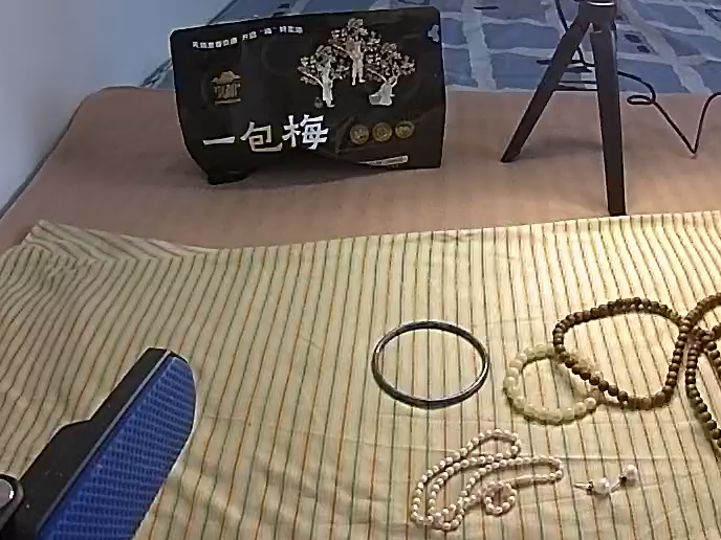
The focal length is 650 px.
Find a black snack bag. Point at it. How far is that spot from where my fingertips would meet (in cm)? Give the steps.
Where the fingertips would meet: at (454, 344), depth ≈ 13.1 cm
Black snack bag: at (339, 84), depth ≈ 54.2 cm
Ahead = object depth - fingertip depth = 54.2 - 13.1 = 41.1 cm
Right of the fingertips ≈ -9.9 cm
Down from the fingertips ≈ -11.3 cm
Distance = √(ahead² + right² + down²) = √(41.1² + (-9.9)² + (-11.3)²) = 43.8 cm
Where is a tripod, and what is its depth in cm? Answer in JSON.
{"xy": [595, 18], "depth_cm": 50.9}
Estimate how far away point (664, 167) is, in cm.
60.3
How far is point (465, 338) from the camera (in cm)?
40.3
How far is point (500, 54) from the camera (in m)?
0.888
